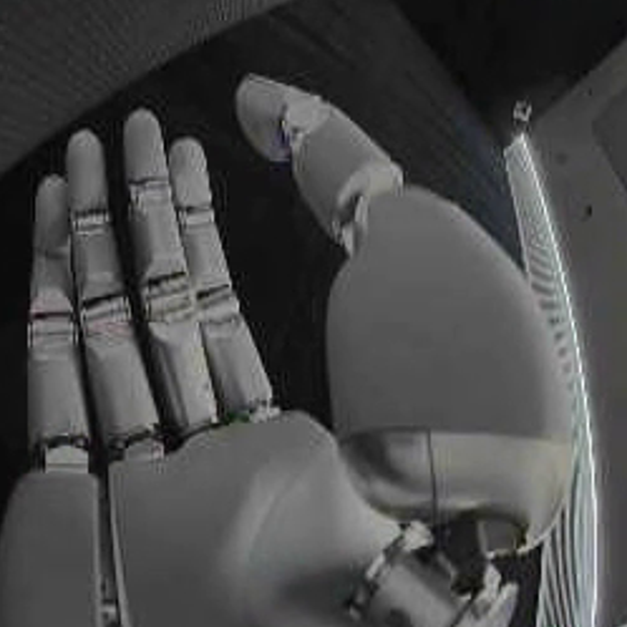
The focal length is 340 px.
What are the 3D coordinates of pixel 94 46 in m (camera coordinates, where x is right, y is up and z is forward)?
(-0.171, 0.158, 0.188)

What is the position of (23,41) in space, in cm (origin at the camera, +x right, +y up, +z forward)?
(-17.5, 12.1, 12.4)

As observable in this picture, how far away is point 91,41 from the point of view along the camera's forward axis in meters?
0.18

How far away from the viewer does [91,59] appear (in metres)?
0.20

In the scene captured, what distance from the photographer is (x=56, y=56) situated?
159 millimetres

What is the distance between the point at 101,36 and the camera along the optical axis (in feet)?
0.62

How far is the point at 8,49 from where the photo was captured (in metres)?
0.12

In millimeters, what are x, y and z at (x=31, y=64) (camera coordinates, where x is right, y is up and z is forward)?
(-184, 119, 142)

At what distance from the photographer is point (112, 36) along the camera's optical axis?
0.657 feet

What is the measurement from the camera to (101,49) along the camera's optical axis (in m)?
0.20

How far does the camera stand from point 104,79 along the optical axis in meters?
0.23

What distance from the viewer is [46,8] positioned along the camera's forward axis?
123mm

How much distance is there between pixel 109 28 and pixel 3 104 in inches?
3.89

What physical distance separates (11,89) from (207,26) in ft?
0.94
